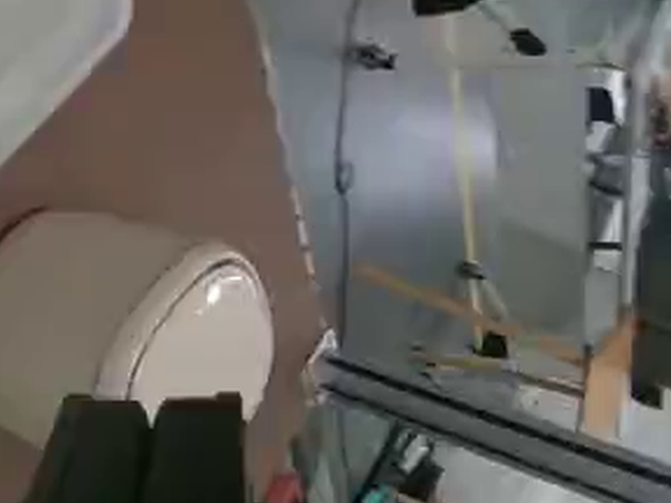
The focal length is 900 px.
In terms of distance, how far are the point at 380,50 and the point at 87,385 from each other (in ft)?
8.63

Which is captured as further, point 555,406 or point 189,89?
point 555,406

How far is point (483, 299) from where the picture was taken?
12.340 ft

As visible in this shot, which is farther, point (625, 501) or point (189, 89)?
point (625, 501)

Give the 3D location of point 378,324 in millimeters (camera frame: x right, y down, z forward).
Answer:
(147, 264, 3419)

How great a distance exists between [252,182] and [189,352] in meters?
0.30

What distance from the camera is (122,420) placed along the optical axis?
135mm

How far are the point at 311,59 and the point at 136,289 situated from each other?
2.22 m

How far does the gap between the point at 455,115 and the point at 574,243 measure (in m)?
0.65

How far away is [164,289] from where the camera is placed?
0.45m

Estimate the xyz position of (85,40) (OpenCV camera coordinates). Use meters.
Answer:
(-0.110, -0.092, 0.379)

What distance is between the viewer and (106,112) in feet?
1.81

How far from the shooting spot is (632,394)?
320.3 centimetres

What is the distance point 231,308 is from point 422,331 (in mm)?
3346

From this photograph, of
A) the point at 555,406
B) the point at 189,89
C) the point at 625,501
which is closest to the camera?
the point at 189,89

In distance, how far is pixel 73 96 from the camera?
52.3 centimetres

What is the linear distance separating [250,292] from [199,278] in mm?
44

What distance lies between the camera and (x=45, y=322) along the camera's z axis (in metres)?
0.45

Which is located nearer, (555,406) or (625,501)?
(625,501)

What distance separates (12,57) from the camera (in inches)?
14.04

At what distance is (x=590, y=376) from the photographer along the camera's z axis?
283.5cm

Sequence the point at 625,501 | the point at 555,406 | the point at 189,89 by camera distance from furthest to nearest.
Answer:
1. the point at 555,406
2. the point at 625,501
3. the point at 189,89

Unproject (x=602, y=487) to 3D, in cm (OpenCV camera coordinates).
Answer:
(22.3, 19.9, 83.0)
